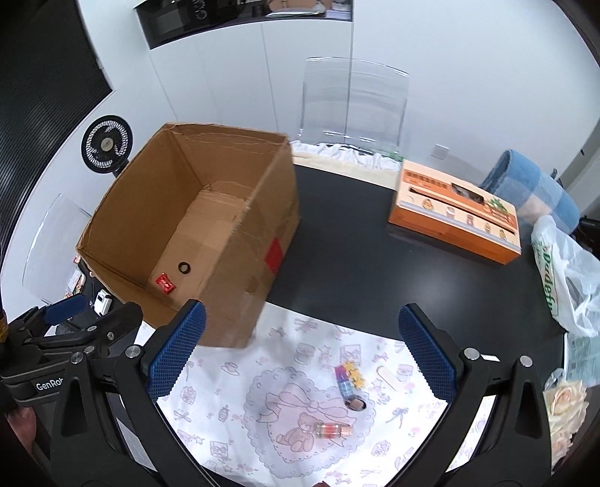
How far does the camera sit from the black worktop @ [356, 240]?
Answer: Somewhere near 46.7 centimetres.
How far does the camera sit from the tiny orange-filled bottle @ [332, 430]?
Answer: Somewhere near 28.8 centimetres.
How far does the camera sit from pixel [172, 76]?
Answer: Somewhere near 108.4 centimetres.
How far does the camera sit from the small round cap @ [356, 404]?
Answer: Somewhere near 31.3 centimetres.
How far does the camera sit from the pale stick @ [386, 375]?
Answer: Somewhere near 33.6 centimetres.
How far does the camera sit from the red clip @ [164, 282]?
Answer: Somewhere near 41.7 centimetres.
